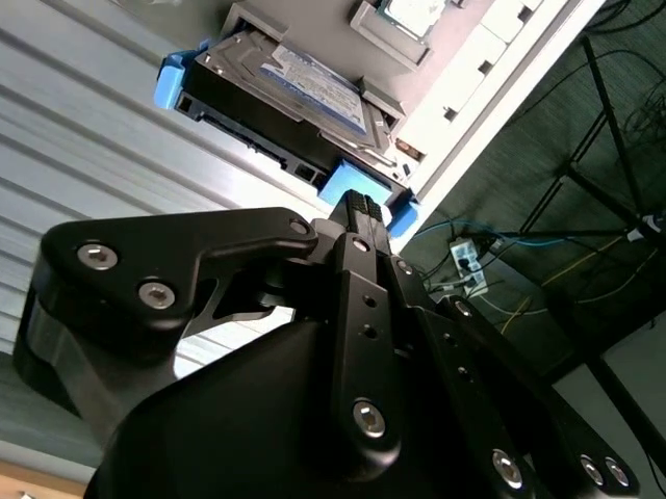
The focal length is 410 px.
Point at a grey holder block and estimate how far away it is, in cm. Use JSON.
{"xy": [373, 26], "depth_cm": 26.9}
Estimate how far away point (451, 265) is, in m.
1.396
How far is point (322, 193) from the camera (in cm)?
17.7
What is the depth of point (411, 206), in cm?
17.6
